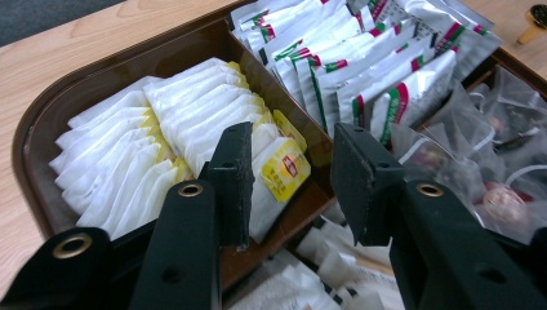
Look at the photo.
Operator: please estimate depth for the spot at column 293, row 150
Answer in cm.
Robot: About 16.9 cm.
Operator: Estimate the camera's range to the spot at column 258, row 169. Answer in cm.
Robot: About 15.8 cm.
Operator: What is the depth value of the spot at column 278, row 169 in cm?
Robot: About 16.3 cm.
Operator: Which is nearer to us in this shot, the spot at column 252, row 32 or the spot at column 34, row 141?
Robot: The spot at column 34, row 141.
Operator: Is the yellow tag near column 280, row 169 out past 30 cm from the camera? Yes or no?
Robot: No.
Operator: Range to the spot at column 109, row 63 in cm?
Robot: About 14.8 cm.
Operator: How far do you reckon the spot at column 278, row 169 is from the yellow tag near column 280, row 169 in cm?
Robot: About 0.2 cm.
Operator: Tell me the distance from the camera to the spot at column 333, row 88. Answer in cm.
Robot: About 15.4 cm.
